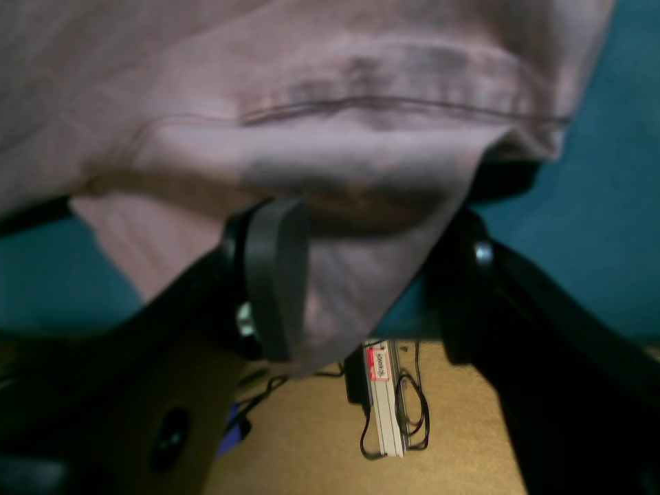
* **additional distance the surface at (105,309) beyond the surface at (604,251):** 0.113 m
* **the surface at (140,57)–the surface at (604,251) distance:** 0.191 m
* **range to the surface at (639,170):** 0.089 m
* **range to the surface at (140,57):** 0.170 m
